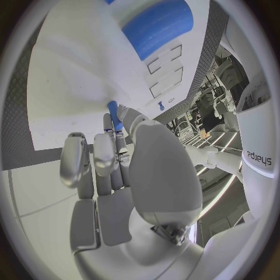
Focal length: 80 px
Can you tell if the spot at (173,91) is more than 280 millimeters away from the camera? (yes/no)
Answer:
no
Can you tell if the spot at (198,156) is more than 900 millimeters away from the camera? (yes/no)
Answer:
no
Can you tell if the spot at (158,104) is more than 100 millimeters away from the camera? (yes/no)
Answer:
yes
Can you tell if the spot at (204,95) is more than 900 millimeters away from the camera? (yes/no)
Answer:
yes
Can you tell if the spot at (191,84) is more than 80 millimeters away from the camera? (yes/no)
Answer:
yes
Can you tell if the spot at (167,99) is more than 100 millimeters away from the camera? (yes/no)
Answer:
yes
